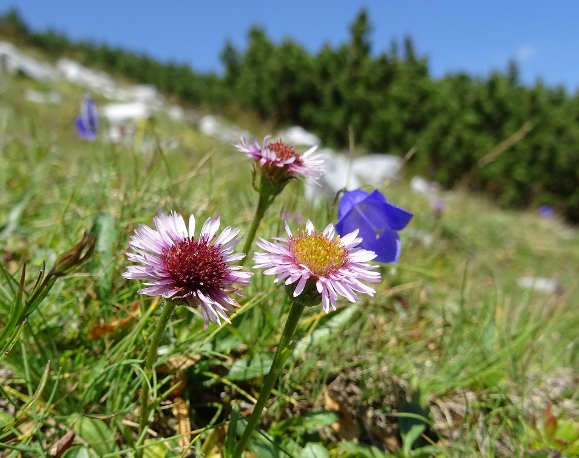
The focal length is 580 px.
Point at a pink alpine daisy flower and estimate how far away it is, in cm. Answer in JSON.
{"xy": [188, 264], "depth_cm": 12.1}
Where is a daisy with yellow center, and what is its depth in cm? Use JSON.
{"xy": [319, 265], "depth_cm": 12.5}
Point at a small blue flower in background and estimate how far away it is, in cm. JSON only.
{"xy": [373, 222], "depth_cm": 16.3}
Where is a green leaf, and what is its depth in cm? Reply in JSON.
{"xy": [104, 254], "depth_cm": 17.7}
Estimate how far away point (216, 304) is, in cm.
12.1
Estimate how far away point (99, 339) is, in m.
0.172
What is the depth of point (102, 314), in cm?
18.0
